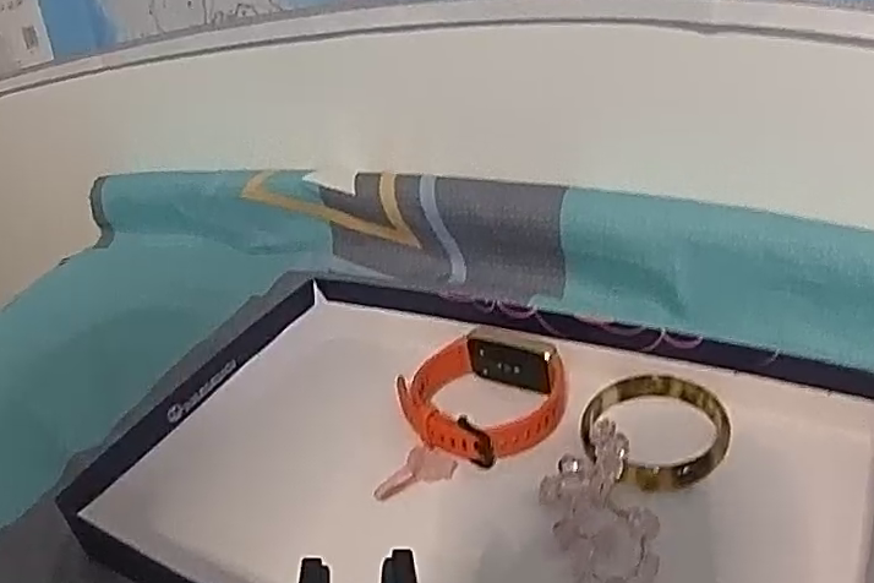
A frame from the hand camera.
For the orange watch, the width is 70 millimeters.
